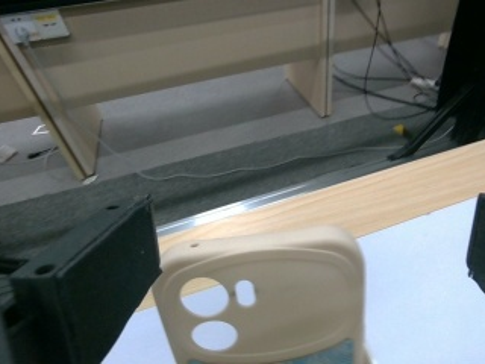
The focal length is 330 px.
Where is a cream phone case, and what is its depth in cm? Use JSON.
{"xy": [261, 291], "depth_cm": 12.6}
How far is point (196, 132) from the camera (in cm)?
174.3
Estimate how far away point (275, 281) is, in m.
0.124
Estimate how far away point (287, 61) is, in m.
1.519
